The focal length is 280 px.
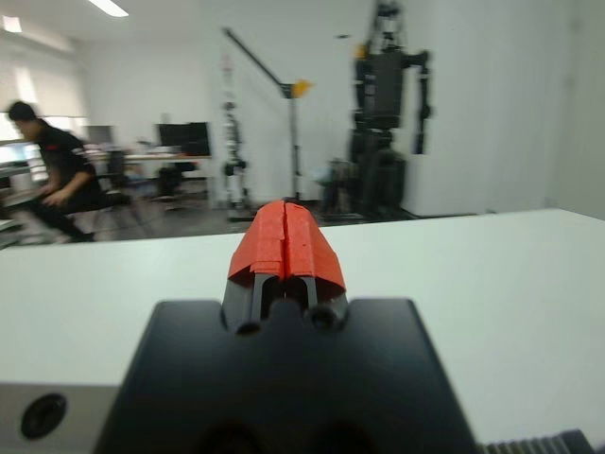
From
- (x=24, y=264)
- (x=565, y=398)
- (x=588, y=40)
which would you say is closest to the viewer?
(x=565, y=398)

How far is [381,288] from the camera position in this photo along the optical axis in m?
0.404

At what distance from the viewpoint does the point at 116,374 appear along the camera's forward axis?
9.89 inches

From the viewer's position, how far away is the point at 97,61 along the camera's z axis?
3.863m

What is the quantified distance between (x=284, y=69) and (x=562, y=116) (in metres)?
2.416

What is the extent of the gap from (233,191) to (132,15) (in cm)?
289.3

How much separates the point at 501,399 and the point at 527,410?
0.018m

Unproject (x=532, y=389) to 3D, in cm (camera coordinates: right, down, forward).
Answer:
(21.8, 13.2, 24.3)

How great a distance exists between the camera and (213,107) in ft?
9.598

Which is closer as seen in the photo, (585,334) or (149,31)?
(585,334)

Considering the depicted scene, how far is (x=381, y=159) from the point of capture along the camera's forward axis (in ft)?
6.689

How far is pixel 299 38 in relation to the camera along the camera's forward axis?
2693 millimetres

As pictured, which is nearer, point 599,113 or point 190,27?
point 599,113

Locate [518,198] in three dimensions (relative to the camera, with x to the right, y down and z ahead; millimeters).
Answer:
(2029, -347, 2448)

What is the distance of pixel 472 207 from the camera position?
2.498 m

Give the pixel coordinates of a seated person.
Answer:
[57, 181]

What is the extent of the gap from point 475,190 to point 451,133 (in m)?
0.538

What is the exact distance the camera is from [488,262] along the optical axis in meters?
0.490
